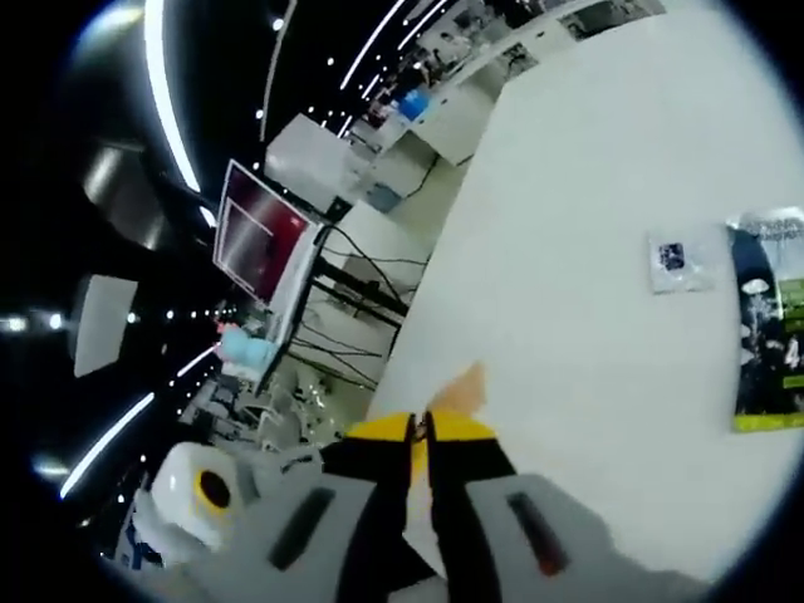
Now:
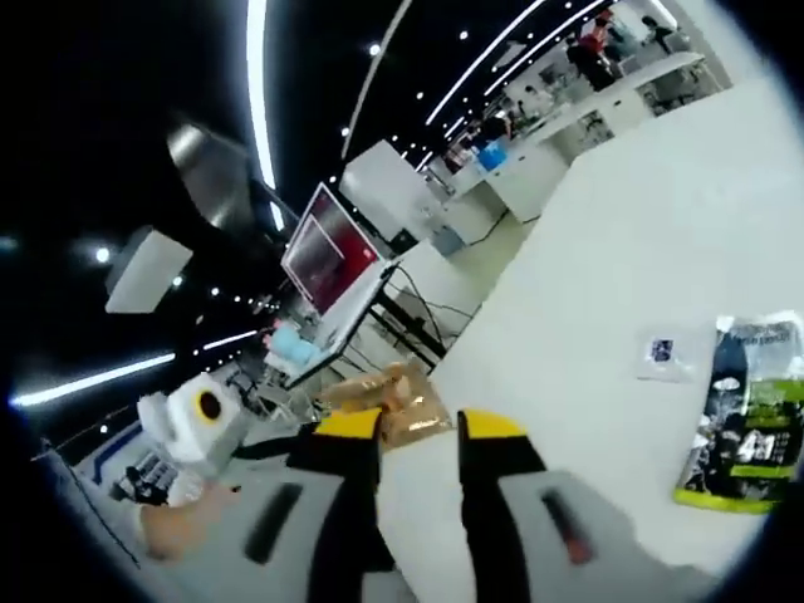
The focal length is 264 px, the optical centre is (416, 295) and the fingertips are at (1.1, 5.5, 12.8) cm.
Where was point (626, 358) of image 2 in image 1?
[630, 272]
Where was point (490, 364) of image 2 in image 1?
[462, 312]
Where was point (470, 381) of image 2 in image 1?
[445, 332]
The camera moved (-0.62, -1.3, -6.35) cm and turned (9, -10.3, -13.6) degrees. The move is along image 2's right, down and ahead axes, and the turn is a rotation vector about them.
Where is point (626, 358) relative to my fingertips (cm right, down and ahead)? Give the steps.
Same point in image 1: (630, 272)
Lens distortion: noticeable, but triangulation still works here
With the camera's turn undone = (630, 272) rotated by (-9, 10.3, 13.6) degrees = (721, 381)
Disparity in x = 721 - 626 = 95 px
Pixels from centre = 721 - 416 = 305 px
Depth = (focal length * move right - pixels from centre * move ahead) / disparity = (264 * (-0.62) - 305 * (-6.35)) / 95 = (-163.68 - (-1936.75)) / 95 = 1773.07 / 95 = 18.7 cm
Right of the camera ≈ 20.0 cm
Down from the camera ≈ 6.1 cm
From the fingertips = (right, down, depth) - fingertips = (20.0, 6.1, 18.7) - (1.1, 5.5, 12.8) = (18.9, 0.6, 5.9) cm
Between the fingers? no
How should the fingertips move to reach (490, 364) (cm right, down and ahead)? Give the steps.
Same point in image 1: (462, 312)
Lens distortion: too large to triangulate
Depth ≈ 36.7 cm
Right of the camera ≈ 10.8 cm
Down from the camera ≈ 10.3 cm
From the fingertips = (right, down, depth) - fingertips = (10.8, 10.3, 36.7) - (1.1, 5.5, 12.8) = (9.7, 4.8, 23.9) cm
Between the fingers? no
